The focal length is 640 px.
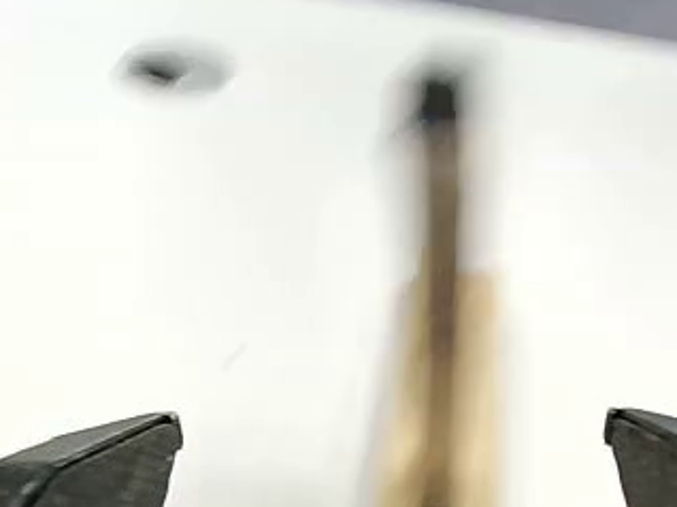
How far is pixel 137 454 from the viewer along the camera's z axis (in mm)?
88

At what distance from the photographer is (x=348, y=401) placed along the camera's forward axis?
0.218 meters

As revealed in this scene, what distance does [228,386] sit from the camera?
22.0 centimetres

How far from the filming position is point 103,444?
0.081 m

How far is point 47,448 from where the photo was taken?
8.1 centimetres

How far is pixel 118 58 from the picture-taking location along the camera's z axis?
380 mm

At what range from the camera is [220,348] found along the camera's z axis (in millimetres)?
233

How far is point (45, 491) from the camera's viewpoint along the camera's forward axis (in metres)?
0.068
